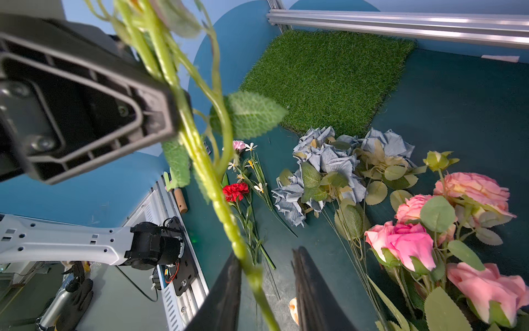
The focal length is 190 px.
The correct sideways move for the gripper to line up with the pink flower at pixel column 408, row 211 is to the right.
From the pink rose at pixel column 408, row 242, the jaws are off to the left as seen in the photo.
